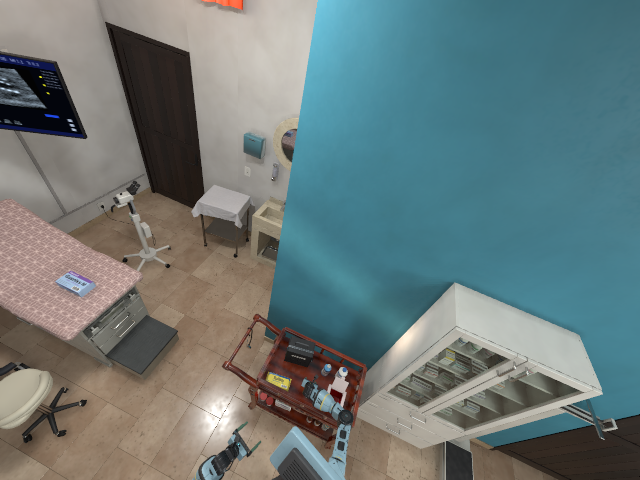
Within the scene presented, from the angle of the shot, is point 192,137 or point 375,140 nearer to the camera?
point 375,140

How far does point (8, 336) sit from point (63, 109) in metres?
2.139

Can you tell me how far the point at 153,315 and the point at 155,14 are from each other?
116.18 inches

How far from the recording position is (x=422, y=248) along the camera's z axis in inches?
56.96

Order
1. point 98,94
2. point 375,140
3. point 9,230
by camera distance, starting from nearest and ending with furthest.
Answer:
point 375,140, point 9,230, point 98,94

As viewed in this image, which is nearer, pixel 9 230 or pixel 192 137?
pixel 9 230

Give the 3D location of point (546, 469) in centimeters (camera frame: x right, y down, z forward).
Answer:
(216.8, 219.7, 251.4)

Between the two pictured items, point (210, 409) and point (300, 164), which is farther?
point (210, 409)

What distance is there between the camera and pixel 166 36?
100.11 inches

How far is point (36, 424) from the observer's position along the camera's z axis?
1.979 meters

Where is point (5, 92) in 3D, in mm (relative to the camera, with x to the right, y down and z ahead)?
(-2177, -1021, 1818)

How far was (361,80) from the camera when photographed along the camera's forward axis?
41.60 inches

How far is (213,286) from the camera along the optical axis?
3.216 m

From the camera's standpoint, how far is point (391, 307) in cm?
183.7

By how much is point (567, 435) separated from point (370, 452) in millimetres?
1572

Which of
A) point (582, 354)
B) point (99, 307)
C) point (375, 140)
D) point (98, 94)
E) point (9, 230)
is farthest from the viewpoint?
point (98, 94)

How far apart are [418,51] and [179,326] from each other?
10.079ft

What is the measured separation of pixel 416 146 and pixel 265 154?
7.154 feet

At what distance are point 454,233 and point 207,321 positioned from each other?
265.6 cm

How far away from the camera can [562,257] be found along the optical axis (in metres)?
1.210

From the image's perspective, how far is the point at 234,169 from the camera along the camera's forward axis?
128.48 inches

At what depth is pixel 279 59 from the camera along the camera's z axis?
2318 mm

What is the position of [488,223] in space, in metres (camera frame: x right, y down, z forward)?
(0.791, -0.077, 1.233)
